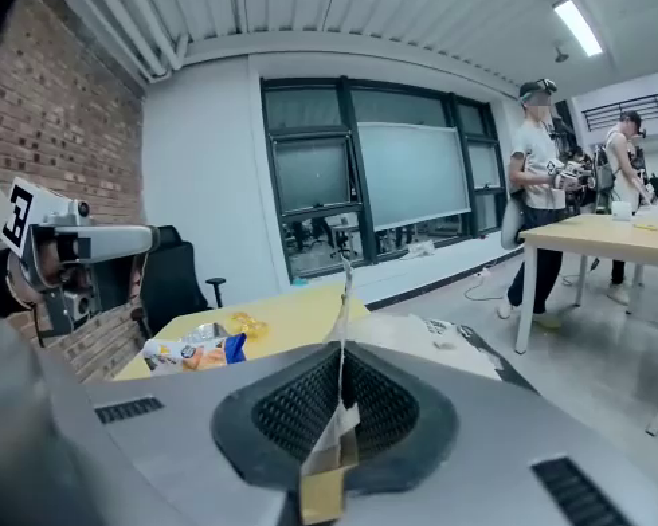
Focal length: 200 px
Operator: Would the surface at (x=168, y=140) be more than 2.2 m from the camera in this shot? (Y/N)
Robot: N
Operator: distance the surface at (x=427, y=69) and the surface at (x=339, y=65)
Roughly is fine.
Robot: Somewhere around 1.1 m.
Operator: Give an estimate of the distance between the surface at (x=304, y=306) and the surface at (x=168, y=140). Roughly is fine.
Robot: My estimate is 1.9 m.
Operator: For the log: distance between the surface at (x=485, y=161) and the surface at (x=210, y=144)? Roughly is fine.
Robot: Around 3.7 m, point to point.
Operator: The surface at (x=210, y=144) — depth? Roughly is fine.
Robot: 1.4 m.
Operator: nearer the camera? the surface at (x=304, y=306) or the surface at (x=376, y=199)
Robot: The surface at (x=304, y=306), it seems.
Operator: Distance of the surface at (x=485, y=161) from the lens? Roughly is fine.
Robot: About 2.4 m from the camera.
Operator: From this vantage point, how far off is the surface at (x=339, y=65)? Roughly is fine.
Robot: Depth: 1.6 m.
